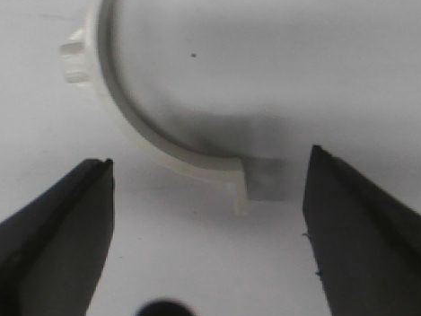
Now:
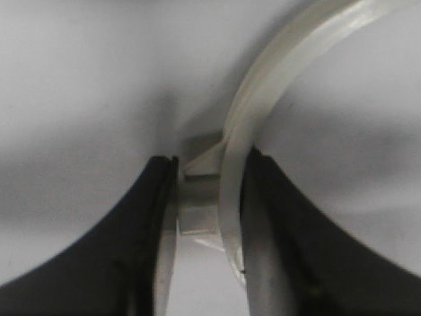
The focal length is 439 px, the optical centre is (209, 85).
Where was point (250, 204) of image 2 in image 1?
on the gripper
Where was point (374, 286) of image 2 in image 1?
on the gripper
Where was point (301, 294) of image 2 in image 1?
on the gripper
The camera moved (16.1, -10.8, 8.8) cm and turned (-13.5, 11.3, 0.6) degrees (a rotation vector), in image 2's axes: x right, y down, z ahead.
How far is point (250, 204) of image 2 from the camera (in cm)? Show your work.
In image 1: it moves with the camera, so can't triangulate
Depth ≈ 10.8 cm
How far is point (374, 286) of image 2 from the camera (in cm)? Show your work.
In image 1: it moves with the camera, so can't triangulate
Depth ≈ 6.4 cm
